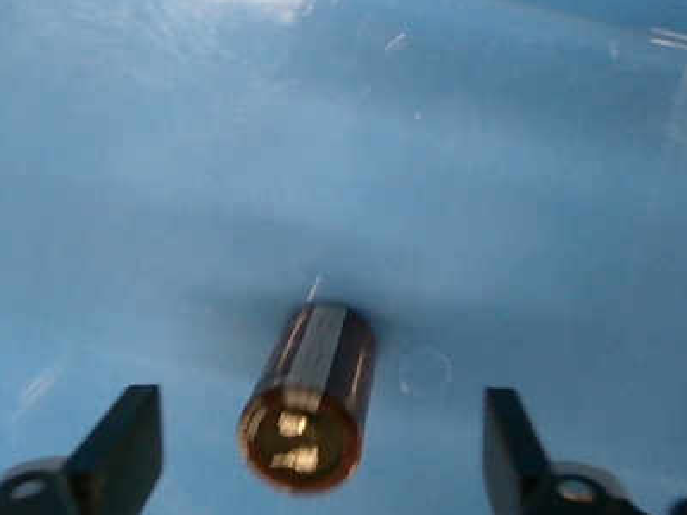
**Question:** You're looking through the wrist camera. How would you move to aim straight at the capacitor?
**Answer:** 0.1 inches to the left, then 0.3 inches up

